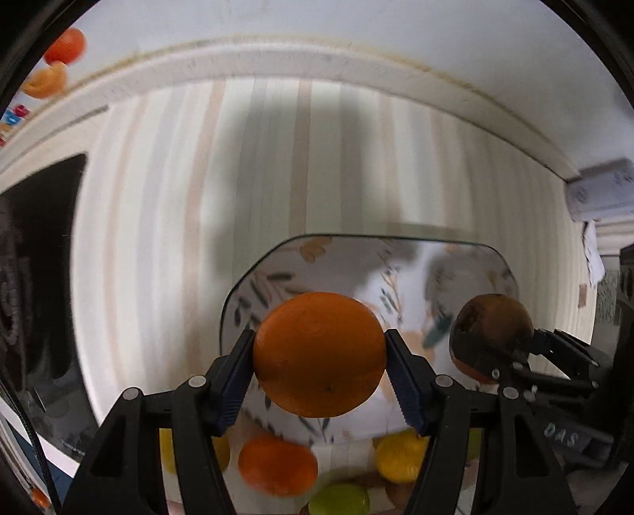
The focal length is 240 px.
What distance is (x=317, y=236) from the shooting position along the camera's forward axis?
15.4cm

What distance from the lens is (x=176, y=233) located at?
16.4cm

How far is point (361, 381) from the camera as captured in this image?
93mm

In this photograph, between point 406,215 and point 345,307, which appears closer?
point 345,307

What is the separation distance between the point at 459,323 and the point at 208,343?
18.5cm

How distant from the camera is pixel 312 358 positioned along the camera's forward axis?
0.089 metres

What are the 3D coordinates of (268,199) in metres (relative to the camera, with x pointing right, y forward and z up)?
(-0.038, 0.176, 0.053)

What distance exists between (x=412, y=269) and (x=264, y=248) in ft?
0.379

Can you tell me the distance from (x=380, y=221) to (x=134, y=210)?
0.207 metres

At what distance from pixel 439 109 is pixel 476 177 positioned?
0.087m

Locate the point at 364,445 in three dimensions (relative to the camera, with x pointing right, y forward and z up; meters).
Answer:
(0.045, 0.189, -0.172)

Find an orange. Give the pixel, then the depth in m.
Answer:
[319,353], 0.089 m

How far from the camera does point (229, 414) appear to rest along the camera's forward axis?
0.067 metres

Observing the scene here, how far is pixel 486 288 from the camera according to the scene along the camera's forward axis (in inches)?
7.77

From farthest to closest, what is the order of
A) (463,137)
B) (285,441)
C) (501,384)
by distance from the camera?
(463,137)
(285,441)
(501,384)

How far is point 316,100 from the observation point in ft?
0.596

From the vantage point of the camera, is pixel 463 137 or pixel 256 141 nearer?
pixel 256 141

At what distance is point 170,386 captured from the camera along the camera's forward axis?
0.161 metres
